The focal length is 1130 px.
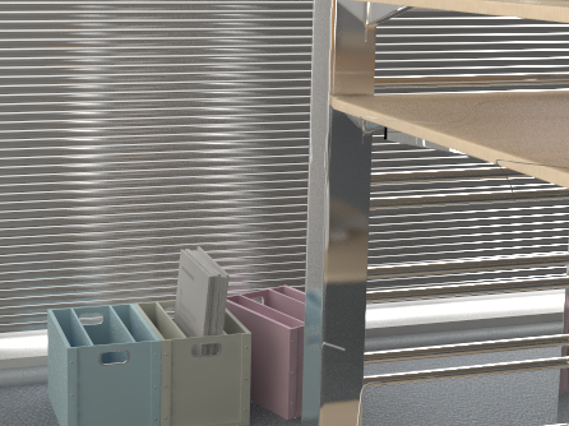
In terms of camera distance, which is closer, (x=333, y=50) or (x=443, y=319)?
(x=333, y=50)

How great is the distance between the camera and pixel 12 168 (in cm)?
245

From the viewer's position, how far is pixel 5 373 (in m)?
2.46

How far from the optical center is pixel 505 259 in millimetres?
1870

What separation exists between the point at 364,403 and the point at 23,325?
773 millimetres

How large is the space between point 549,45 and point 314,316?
137cm

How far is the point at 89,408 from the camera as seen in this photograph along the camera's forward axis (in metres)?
2.19

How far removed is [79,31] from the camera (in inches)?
95.9

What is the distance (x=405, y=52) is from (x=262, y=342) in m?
0.81

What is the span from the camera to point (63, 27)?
242 centimetres

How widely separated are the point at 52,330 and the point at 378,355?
2.57 ft

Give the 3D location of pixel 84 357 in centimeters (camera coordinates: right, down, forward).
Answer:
(-38, 28, 216)

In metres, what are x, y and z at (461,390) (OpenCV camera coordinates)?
(0.38, 0.38, 2.55)

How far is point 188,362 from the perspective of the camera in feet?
7.35

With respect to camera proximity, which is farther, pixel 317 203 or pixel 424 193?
pixel 424 193

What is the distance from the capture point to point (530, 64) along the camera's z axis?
2.84 metres

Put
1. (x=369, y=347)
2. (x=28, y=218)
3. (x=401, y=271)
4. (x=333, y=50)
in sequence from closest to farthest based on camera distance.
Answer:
(x=333, y=50) < (x=401, y=271) < (x=28, y=218) < (x=369, y=347)

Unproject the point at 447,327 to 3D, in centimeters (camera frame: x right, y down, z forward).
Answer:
(39, 28, 284)

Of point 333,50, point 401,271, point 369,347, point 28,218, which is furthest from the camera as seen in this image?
point 369,347

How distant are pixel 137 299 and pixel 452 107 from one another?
1250mm

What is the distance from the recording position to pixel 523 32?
282 cm

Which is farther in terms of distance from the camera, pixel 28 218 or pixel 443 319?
pixel 443 319

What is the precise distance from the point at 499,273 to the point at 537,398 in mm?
491
